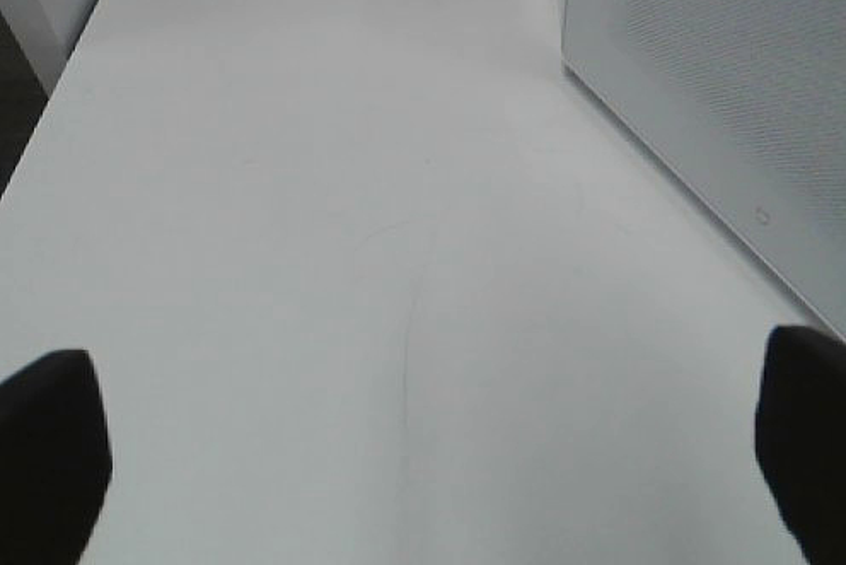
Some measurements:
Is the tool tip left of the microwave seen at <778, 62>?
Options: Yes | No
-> Yes
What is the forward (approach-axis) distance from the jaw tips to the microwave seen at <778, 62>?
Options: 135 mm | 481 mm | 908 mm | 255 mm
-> 255 mm
